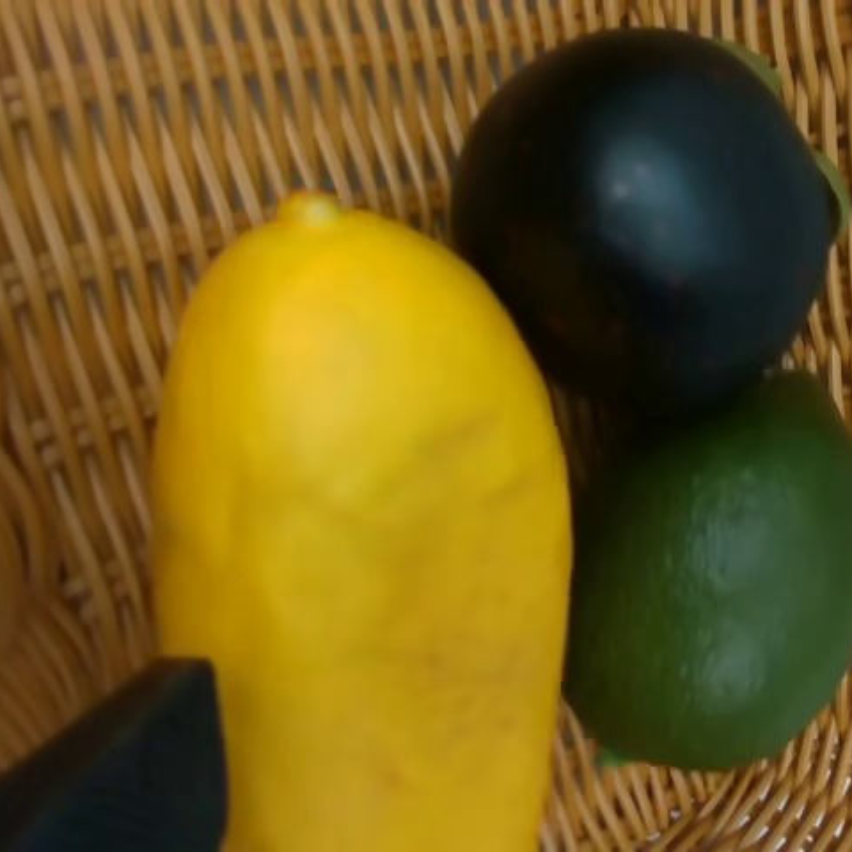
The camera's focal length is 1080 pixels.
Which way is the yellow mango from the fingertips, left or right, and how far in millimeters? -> Best guess: 27 millimeters left.
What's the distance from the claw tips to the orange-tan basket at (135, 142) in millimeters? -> Around 108 millimeters, I'd say.
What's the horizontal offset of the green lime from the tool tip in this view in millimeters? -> Estimate: 25 millimeters right.
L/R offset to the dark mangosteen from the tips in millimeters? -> Estimate: 9 millimeters right.
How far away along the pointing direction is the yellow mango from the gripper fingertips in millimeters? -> 17 millimeters along the approach axis.
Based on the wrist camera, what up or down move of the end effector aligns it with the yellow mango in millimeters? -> Moving 12 millimeters up aligns it.
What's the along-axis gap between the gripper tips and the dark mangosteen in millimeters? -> 47 millimeters.
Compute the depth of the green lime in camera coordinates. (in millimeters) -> 176 millimeters or so.
